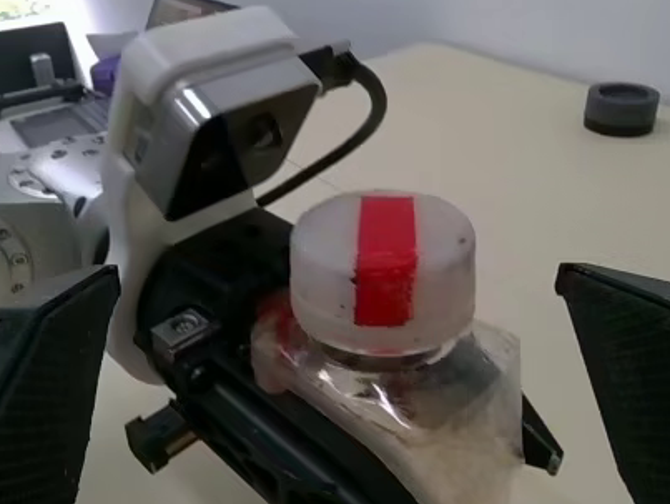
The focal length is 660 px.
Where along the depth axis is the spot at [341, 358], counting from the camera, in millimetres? 132
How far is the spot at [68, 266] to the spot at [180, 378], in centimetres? 9.2
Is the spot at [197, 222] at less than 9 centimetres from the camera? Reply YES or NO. NO
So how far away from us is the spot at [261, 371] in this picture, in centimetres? 14.4
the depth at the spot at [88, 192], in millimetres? 213
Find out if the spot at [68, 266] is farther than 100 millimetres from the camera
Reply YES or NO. YES
